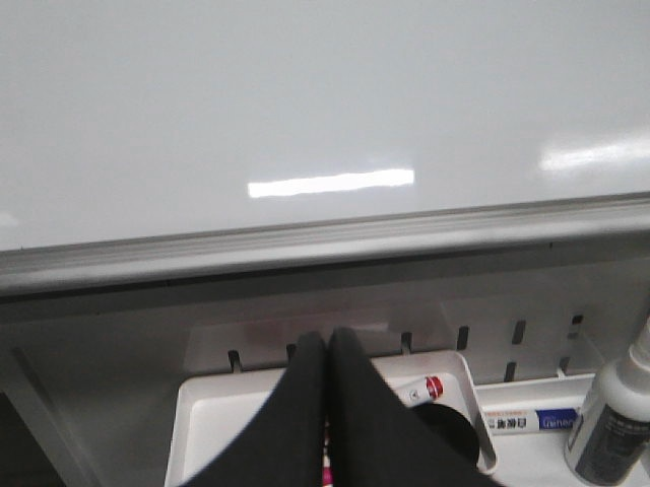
**Question:** left/right + up/down from the tool axis to the white tray at (215, 406)
**Answer:** left by 79 millimeters, then down by 172 millimeters

**Question:** In gripper-forward terms, how far away is the white tray at (215, 406) from the tips?
**Answer:** 196 millimeters

